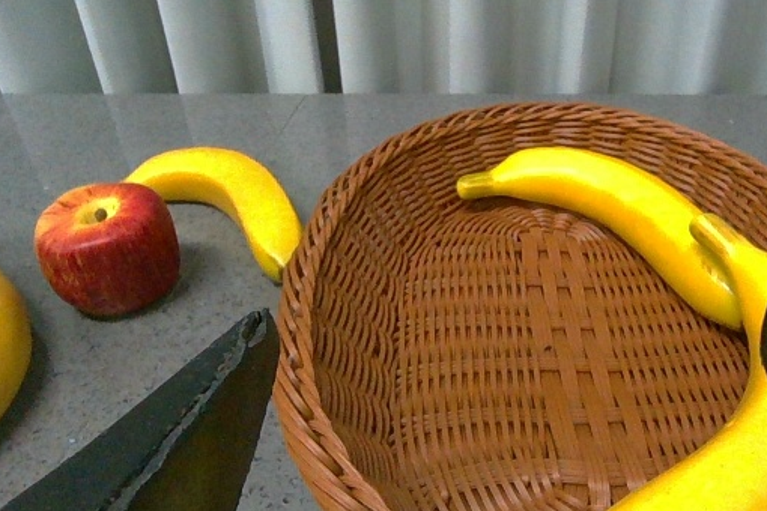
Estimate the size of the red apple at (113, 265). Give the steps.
Actual size ≈ 7.6 cm
Endpoints: (87, 185), (129, 311)
Size in the image = sqrt((129 - 87)^2 + (311 - 185)^2) = 133 px
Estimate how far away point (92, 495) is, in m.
0.060
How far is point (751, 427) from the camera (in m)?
0.204
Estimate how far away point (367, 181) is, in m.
0.344
